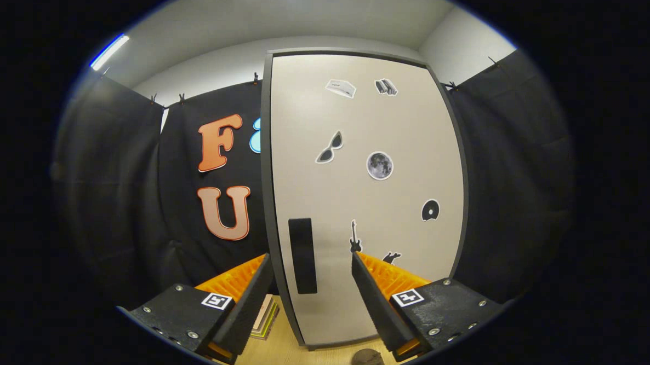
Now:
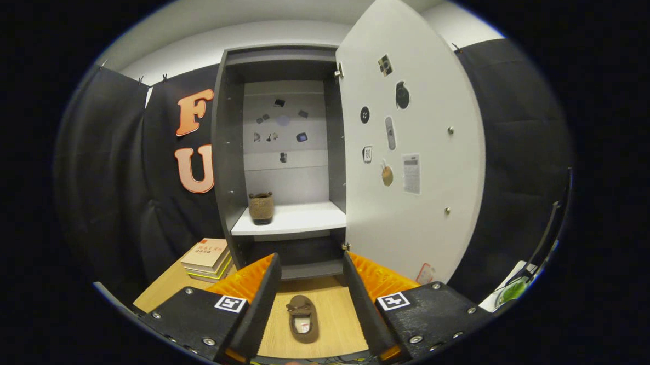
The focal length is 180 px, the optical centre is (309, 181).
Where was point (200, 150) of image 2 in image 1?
[230, 191]
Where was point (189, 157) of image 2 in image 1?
[215, 198]
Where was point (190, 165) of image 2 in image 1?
[218, 208]
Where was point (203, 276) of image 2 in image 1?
hidden
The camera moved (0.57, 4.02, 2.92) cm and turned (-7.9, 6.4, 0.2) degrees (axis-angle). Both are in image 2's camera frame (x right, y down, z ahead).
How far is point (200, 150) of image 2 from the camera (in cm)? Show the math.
Match in image 1: (230, 191)
Lens distortion: too large to triangulate
Depth by eye: about 23.7 cm
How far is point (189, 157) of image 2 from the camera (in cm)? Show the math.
Match in image 1: (215, 198)
Lens distortion: too large to triangulate
Depth by eye: about 23.7 cm
